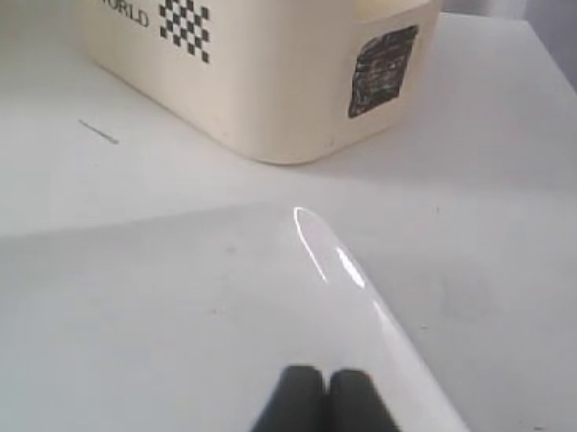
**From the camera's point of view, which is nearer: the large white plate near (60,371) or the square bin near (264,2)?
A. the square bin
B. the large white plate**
B

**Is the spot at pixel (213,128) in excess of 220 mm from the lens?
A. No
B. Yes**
B

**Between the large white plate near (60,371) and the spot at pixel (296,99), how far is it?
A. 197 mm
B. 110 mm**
A

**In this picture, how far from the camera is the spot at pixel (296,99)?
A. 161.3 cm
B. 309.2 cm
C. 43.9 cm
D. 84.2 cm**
C

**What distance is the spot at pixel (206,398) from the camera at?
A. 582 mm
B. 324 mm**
B

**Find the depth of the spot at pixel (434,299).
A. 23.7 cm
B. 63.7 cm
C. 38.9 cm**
C

